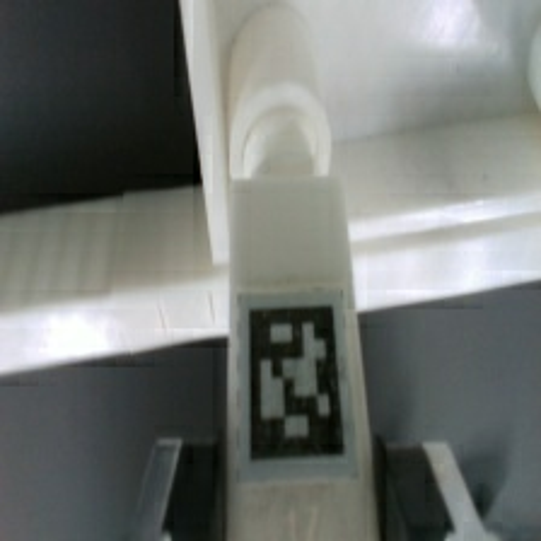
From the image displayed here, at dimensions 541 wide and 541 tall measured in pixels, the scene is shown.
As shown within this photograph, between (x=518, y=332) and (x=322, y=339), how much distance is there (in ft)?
0.70

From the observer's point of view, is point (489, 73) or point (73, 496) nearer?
point (489, 73)

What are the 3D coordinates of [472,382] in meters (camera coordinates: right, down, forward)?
(0.134, 0.045, 0.260)

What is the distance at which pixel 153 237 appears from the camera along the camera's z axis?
5.90 inches

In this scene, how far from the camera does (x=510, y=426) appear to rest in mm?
300

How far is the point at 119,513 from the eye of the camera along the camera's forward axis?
0.29m

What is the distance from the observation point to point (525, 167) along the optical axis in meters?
0.15

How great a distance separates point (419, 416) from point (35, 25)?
0.26m

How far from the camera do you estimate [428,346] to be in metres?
0.23

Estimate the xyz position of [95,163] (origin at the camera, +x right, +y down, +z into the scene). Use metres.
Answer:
(-0.070, -0.023, 0.149)

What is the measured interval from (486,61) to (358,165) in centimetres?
5.2

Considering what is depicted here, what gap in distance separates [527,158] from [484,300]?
0.268 ft

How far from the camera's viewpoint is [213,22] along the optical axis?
12.0 centimetres

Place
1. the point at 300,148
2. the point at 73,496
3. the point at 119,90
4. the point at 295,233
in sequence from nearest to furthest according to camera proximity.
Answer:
the point at 295,233
the point at 300,148
the point at 119,90
the point at 73,496

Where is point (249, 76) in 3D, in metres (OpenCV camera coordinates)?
(-0.007, -0.032, 0.115)

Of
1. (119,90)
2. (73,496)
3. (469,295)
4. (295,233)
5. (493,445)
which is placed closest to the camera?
(295,233)

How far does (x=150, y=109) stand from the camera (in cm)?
14.1

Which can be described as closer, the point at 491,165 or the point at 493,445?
the point at 491,165

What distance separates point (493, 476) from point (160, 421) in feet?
0.96

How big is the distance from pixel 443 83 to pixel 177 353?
149 mm

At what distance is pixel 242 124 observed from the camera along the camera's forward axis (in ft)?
0.38

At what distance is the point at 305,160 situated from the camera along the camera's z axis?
107mm

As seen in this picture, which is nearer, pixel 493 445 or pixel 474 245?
pixel 474 245
